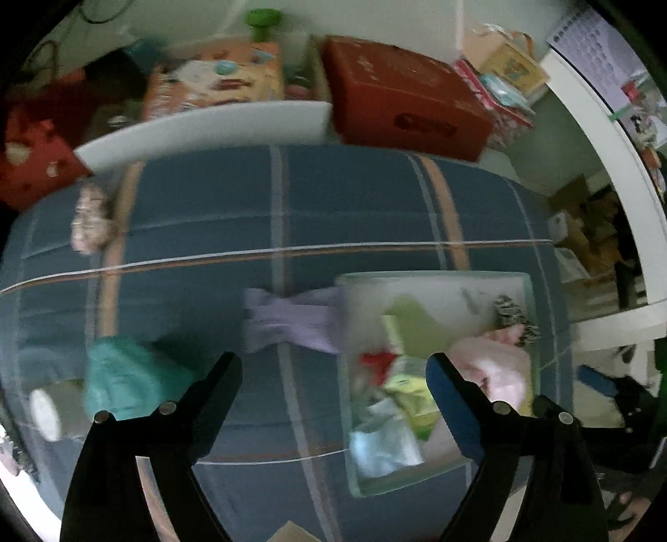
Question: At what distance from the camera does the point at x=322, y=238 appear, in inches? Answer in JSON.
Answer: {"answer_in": 10.8}

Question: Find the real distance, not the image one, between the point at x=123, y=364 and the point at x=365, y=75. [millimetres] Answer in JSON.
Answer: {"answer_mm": 486}

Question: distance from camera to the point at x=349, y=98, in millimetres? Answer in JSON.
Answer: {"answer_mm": 320}

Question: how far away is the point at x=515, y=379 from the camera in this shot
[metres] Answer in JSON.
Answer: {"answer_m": 0.208}

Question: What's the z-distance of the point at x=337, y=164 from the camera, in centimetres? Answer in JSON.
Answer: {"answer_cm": 30.4}

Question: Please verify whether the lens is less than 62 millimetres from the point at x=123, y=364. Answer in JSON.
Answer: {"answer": false}

